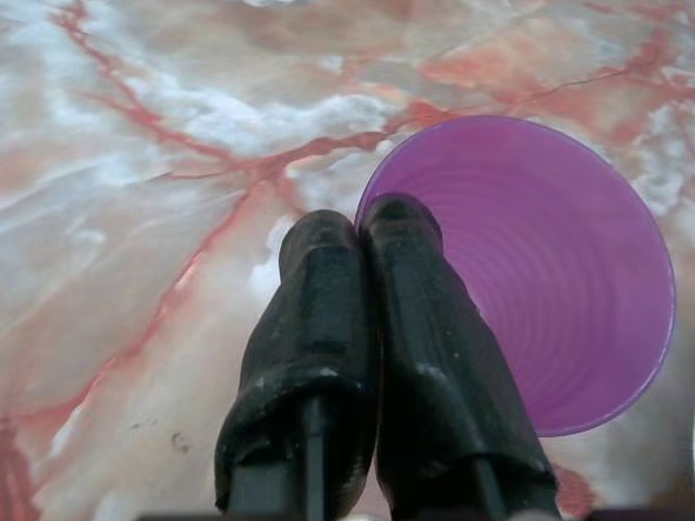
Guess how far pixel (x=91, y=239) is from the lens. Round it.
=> Seen from the camera, pixel (x=91, y=239) lies at a depth of 0.20 m.
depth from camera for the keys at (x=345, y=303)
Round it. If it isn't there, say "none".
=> none
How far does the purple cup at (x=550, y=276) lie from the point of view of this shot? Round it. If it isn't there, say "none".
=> The purple cup at (x=550, y=276) lies at roughly 0.14 m from the camera.
